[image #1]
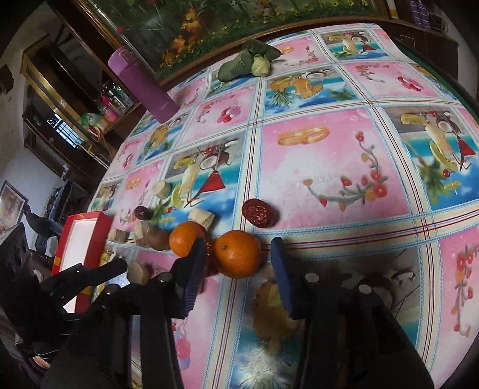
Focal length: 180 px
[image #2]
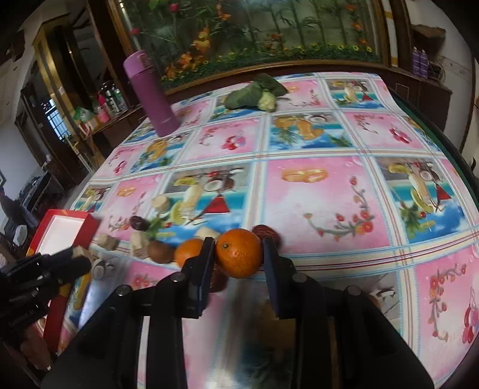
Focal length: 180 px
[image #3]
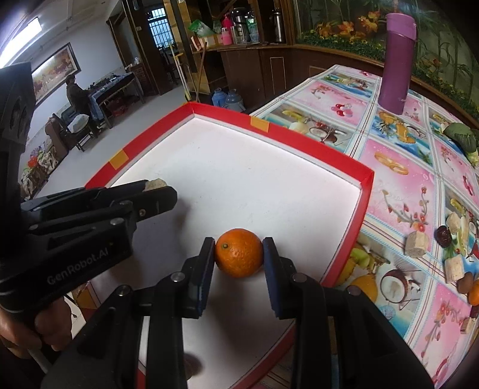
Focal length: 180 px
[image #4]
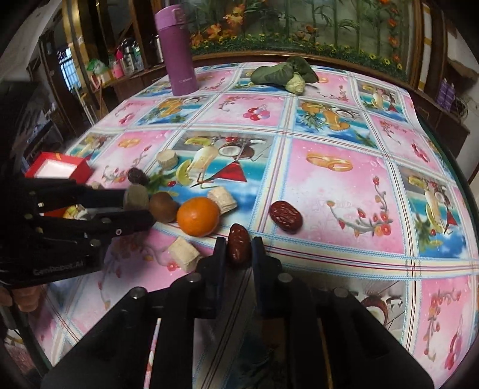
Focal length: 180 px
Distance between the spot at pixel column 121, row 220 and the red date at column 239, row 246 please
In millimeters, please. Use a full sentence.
The real-world distance between the spot at pixel column 121, row 220 and the red date at column 239, row 246 is approximately 87 millimeters.
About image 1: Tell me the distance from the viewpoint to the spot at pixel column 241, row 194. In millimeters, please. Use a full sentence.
The distance from the camera to the spot at pixel column 241, row 194 is 167 millimeters.
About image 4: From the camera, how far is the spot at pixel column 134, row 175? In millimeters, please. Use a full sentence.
The photo places the spot at pixel column 134, row 175 at a depth of 176 millimeters.
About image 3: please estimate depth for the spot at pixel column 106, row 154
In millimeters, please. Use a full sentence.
The depth at the spot at pixel column 106, row 154 is 1886 millimeters.
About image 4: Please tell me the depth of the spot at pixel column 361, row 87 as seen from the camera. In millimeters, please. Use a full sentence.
The camera sees the spot at pixel column 361, row 87 at a depth of 302 millimeters.
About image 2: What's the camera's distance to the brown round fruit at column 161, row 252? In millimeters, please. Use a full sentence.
The brown round fruit at column 161, row 252 is at a depth of 159 millimeters.
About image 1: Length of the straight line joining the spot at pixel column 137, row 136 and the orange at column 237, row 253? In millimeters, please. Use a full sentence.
The direct distance between the spot at pixel column 137, row 136 and the orange at column 237, row 253 works out to 489 millimeters.
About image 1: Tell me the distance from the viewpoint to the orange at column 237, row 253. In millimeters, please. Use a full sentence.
From where the picture was taken, the orange at column 237, row 253 is about 114 millimeters away.
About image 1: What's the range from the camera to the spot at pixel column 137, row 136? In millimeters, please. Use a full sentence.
Along the camera's viewing axis, the spot at pixel column 137, row 136 is 451 millimeters out.
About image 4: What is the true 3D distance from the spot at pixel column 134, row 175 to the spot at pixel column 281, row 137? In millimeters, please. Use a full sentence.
In the real scene, the spot at pixel column 134, row 175 and the spot at pixel column 281, row 137 are separated by 174 millimeters, point to point.
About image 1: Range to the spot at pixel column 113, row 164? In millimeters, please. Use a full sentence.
From where the picture was taken, the spot at pixel column 113, row 164 is about 425 millimeters away.
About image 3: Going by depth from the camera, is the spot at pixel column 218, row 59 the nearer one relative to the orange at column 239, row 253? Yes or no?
No
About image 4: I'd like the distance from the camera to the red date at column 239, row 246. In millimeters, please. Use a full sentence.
The red date at column 239, row 246 lies at roughly 114 millimeters from the camera.
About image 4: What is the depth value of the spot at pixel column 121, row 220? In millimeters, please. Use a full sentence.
Seen from the camera, the spot at pixel column 121, row 220 lies at a depth of 116 millimeters.
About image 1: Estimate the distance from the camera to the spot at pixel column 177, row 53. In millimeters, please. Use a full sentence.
The estimated depth of the spot at pixel column 177, row 53 from the camera is 950 millimeters.
